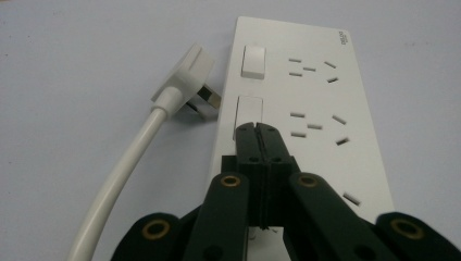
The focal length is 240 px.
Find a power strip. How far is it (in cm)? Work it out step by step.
Pixel: (294, 88)
Opposite edges: (222, 103), (373, 129)
Size in pixels = √((373 - 222)² + (129 - 103)²) = 153 px
Actual size ≈ 8.4 cm
Depth = focal length × actual size / size in pixels = 240 × 8.4 / 153 = 13.2 cm
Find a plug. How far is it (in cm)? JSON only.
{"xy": [183, 85], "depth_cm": 12.5}
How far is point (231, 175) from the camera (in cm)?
7.3
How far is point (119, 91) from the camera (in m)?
0.16
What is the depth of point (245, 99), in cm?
13.2
